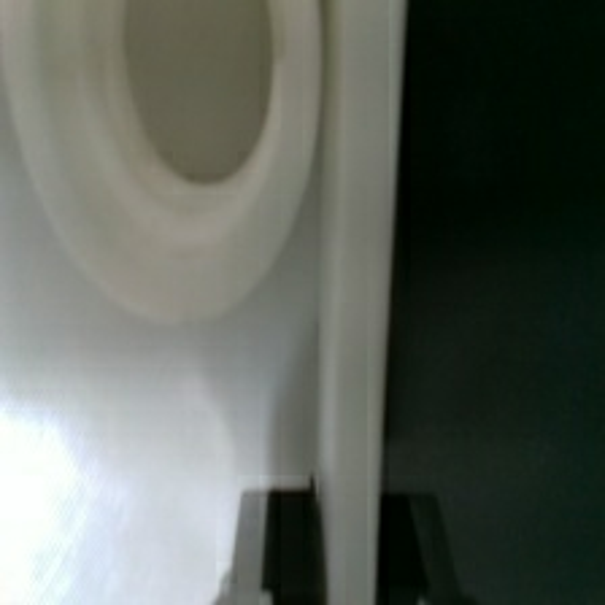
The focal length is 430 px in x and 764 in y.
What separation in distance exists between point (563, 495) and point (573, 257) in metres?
0.04

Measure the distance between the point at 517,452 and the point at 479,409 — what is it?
0.01 meters

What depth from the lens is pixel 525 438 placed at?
3.95 inches

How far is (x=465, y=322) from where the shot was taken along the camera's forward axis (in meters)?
0.09

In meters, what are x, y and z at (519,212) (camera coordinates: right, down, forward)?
(0.044, -0.010, 0.089)

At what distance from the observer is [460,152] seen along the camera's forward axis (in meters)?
0.09

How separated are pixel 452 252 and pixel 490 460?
1.25 inches

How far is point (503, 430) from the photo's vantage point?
0.10 metres

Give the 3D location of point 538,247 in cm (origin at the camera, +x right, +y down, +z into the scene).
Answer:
(4.9, -0.6, 9.1)

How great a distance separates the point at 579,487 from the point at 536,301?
32 millimetres

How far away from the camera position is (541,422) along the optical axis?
0.10 meters

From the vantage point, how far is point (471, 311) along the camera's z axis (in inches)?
3.65

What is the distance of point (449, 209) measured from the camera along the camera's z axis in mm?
88

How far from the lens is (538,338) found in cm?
9.5

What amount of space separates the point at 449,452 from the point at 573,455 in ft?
0.10

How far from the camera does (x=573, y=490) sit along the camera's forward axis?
0.342 feet

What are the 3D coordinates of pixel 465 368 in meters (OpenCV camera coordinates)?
(0.035, 0.009, 0.095)
